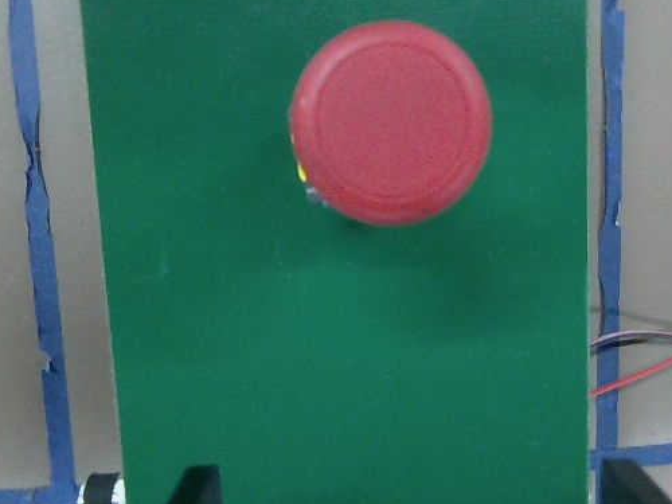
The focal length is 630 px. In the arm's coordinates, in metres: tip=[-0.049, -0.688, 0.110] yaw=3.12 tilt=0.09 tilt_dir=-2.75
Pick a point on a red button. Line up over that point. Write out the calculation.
Red button: pixel (391, 110)
Where the gripper would land: (387, 423)
Gap right in the image ≈ -0.003 m
Gap up in the image ≈ 0.092 m
Image right, in the arm's axes = (cos(yaw), sin(yaw)) = (cos(3.12), sin(3.12)) = (-1.000, 0.022)
Image up, in the arm's axes = (-sin(yaw), cos(yaw)) = (-0.022, -1.000)
Move = gap right × image right + gap up × image up = -0.003 × (-1.000, 0.022) + 0.092 × (-0.022, -1.000) = (0.001, -0.092) m
Goal = tip + move = (-0.049, -0.688) + (0.001, -0.092) = (-0.048, -0.780) m
Length of the move = √(0.001² + (-0.092)²) = 0.092 m
Lined up before the move (within 0.02 m)? 0.092 ≥ 0.02, so no
